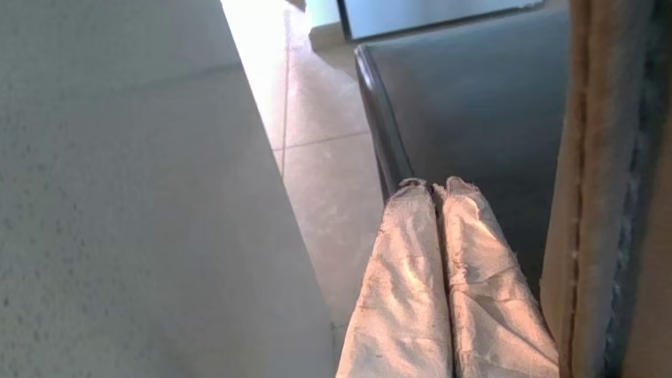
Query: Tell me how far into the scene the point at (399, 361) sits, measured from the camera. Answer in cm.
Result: about 8 centimetres
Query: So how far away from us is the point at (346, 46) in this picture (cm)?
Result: about 185 centimetres
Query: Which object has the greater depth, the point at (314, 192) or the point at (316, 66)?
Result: the point at (316, 66)
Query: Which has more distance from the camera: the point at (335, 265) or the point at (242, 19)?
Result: the point at (242, 19)
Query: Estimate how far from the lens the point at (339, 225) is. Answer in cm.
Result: about 125 centimetres
